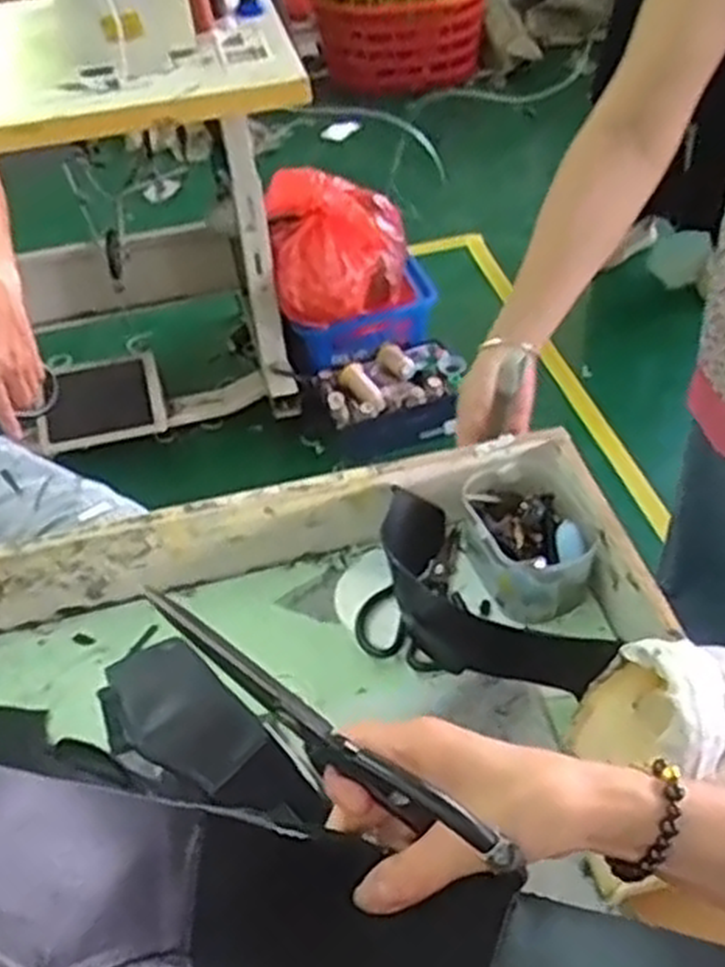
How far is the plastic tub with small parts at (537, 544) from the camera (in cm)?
80.3
